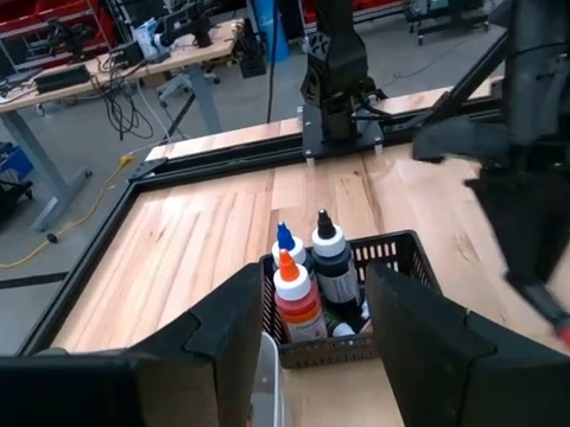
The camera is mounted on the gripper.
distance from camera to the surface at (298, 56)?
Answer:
Somewhere near 380.6 centimeters.
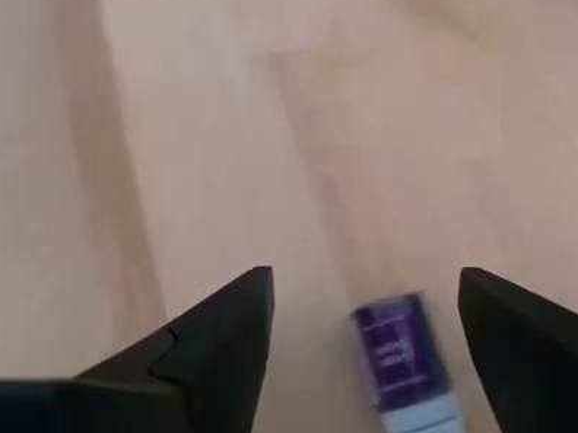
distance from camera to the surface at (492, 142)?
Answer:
Somewhere near 15.2 centimeters.
